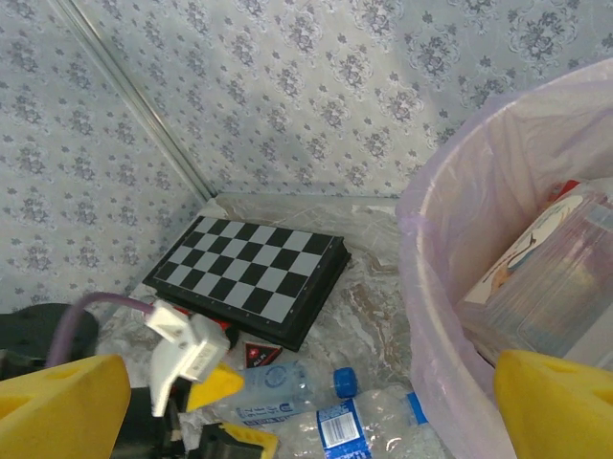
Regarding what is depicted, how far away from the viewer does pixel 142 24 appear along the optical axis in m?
0.644

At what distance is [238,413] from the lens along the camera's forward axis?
426 millimetres

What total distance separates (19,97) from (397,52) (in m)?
0.618

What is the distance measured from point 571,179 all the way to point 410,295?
18.4cm

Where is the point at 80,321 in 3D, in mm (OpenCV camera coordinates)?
(-154, 62, 252)

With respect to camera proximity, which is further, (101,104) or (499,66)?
(101,104)

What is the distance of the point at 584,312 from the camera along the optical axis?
16.1 cm

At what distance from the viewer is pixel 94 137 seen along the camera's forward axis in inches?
28.68

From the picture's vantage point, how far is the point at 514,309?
0.554 ft

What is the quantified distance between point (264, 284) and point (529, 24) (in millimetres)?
462

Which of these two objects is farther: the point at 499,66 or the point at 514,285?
the point at 499,66

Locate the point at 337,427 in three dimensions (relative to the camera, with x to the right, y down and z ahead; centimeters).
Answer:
(2.9, 19.5, 36.5)

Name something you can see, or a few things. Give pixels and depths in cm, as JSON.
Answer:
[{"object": "bin", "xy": [437, 249], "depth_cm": 18.3}]

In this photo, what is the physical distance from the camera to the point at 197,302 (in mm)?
600

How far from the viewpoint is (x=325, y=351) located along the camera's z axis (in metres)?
0.497

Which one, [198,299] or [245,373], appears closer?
[245,373]

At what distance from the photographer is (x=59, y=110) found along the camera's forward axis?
2.214 feet

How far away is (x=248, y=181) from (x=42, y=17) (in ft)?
1.520
